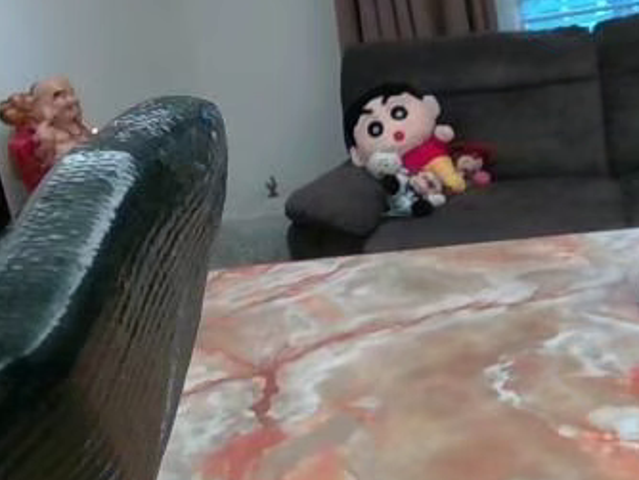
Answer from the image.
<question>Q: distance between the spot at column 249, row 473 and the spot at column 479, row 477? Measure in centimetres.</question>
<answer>14.8 centimetres</answer>
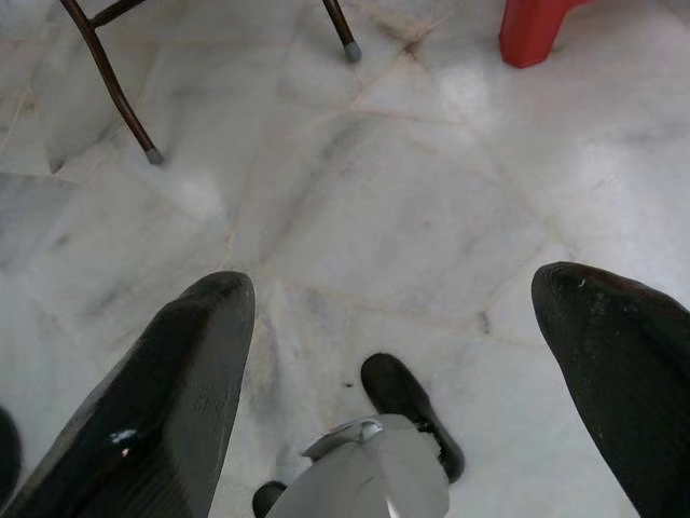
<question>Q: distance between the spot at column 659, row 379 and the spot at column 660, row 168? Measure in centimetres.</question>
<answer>70.4 centimetres</answer>
